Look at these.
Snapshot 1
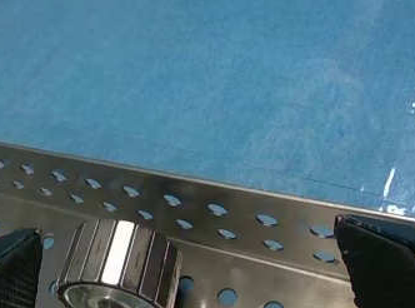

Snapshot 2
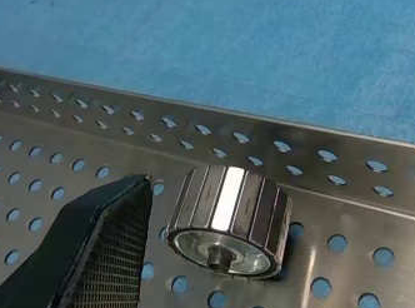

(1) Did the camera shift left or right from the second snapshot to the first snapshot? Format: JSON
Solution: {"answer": "right"}
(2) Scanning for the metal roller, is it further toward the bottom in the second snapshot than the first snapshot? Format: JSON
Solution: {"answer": "no"}
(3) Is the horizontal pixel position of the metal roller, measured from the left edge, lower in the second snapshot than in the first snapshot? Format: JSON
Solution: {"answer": "no"}
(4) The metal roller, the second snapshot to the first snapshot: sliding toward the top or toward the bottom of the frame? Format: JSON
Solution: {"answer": "toward the bottom"}
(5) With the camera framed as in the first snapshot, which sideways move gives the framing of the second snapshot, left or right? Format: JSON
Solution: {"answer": "left"}
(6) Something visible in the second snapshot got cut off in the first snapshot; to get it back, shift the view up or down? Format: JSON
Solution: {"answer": "down"}
